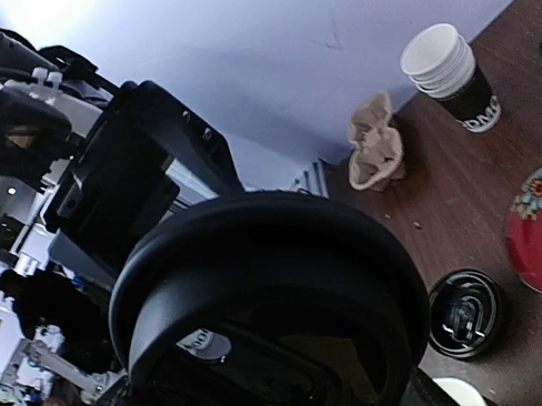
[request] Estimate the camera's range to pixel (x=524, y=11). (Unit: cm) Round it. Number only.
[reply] 48
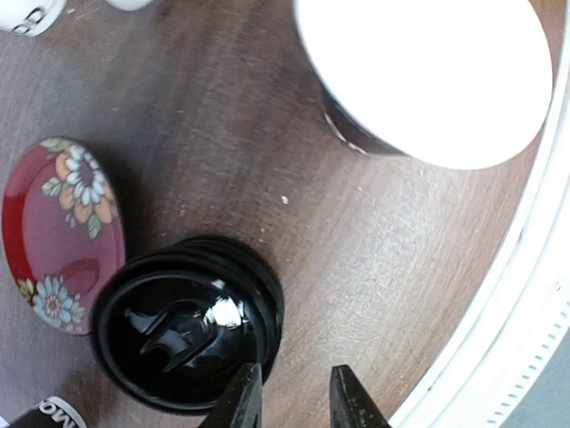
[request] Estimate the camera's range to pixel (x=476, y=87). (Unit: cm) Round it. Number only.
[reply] 7
